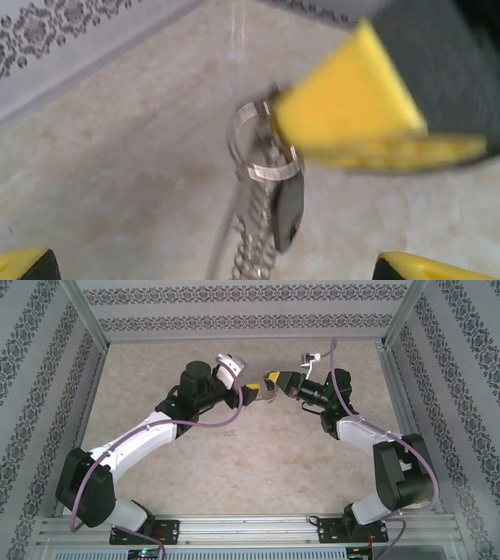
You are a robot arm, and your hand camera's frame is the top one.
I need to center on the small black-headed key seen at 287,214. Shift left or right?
Right

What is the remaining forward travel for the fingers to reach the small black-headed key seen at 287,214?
5.8 cm

